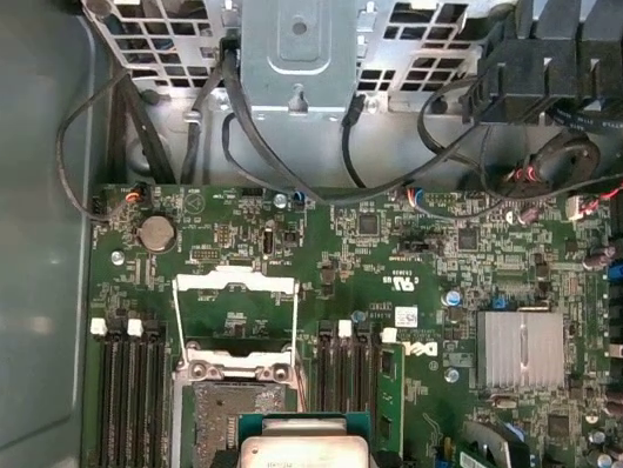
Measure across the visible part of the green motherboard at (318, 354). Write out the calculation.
Actual size: about 29.9 cm
Opposite edges: (87, 350), (608, 360)
Apparent size = sqrt((608 - 87)^2 + (360 - 350)^2) = 521 px
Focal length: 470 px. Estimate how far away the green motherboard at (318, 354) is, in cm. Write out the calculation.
Distance from the camera = focal length * actual size / apparent size = 470 * 29.9 / 521 = 27.0 cm
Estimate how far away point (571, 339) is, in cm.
26.6
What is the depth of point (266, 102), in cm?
19.4
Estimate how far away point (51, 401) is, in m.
0.235
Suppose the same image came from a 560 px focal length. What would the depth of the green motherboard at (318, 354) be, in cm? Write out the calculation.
Distance from the camera = focal length * actual size / apparent size = 560 * 29.9 / 521 = 32.1 cm
